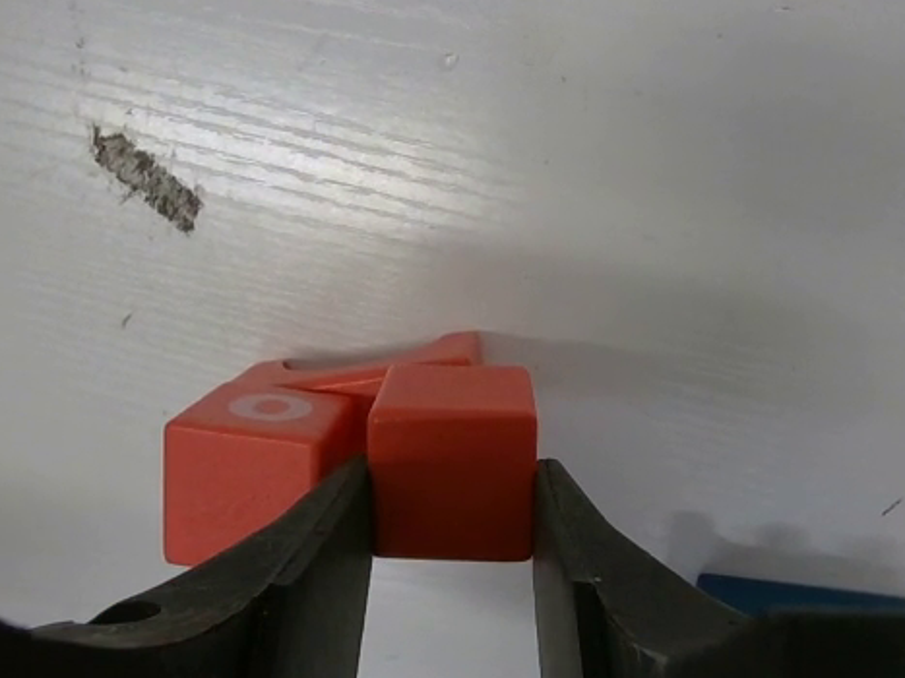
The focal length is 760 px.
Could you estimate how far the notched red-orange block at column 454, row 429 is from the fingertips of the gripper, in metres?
0.018m
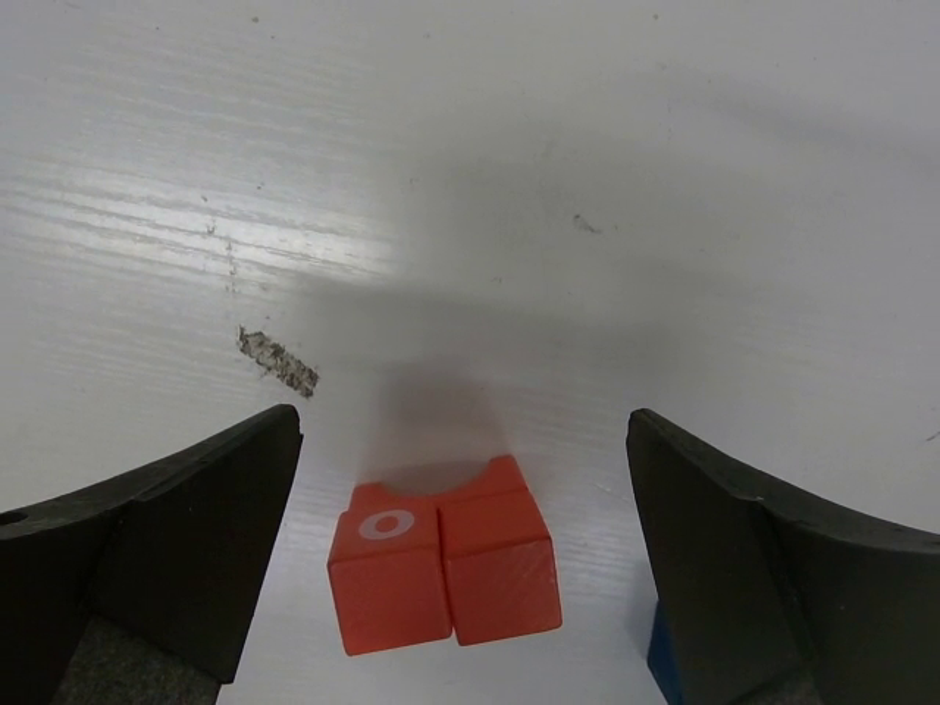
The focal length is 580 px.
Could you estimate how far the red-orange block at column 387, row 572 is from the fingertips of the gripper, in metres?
0.045m
